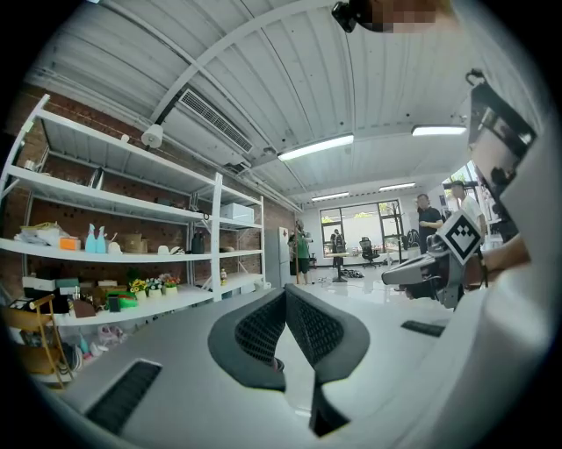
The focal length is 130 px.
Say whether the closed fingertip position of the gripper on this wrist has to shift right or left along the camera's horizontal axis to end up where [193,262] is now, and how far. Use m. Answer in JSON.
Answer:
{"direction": "left", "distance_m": 1.253}

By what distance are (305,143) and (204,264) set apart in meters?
2.693

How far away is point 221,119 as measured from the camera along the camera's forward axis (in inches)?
52.79

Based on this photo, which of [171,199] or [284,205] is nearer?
[171,199]

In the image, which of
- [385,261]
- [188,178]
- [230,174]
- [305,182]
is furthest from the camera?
[385,261]

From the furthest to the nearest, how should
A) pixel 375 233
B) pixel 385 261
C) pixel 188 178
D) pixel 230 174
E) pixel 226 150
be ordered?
pixel 375 233
pixel 385 261
pixel 230 174
pixel 226 150
pixel 188 178

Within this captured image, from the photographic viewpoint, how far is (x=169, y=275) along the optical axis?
1.114 metres

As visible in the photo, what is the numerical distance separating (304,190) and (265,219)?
1.555 meters

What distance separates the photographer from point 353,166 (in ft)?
9.769

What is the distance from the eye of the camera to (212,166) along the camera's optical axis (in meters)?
1.992

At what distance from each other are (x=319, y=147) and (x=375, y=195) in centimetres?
482.3

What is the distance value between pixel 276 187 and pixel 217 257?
3118mm

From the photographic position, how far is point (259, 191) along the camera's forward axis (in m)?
3.304

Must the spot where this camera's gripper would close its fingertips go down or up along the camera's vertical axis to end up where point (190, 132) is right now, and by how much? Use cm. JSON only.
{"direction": "up", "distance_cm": 126.7}

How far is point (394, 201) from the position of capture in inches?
187.83

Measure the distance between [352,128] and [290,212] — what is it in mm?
3969

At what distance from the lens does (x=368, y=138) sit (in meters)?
1.682

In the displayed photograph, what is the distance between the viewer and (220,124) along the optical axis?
1380 mm

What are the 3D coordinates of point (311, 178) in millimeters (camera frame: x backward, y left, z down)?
(-3591, -783, -1318)

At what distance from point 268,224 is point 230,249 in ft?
7.064

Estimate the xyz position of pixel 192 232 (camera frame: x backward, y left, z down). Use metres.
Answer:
(-1.642, 1.263, 0.109)

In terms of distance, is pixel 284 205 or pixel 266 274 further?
pixel 284 205

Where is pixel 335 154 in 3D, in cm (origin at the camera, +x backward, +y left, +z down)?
(-255.7, -110.4, -151.3)

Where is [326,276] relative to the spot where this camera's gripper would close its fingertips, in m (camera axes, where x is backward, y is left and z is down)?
(-3.787, -1.325, 1.566)

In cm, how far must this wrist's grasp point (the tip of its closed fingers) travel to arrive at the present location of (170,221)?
190.7

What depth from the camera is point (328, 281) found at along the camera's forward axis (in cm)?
337.2

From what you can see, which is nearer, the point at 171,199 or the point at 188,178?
the point at 188,178
